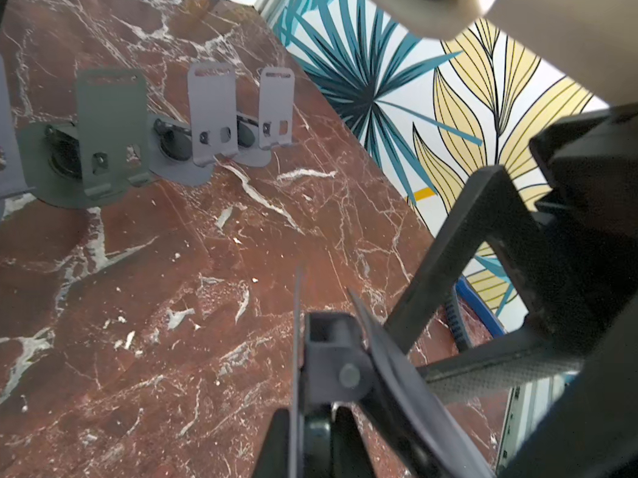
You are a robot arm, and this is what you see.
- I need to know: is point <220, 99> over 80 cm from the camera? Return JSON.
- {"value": false}
